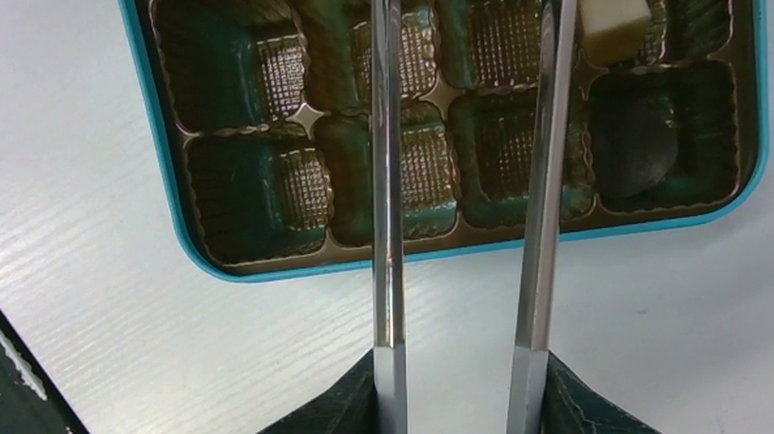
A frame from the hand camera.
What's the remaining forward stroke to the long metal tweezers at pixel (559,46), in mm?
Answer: 25 millimetres
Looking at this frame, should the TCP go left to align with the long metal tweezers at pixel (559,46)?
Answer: No
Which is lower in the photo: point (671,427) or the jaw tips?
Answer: Point (671,427)
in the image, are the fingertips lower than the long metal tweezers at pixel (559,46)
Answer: Yes
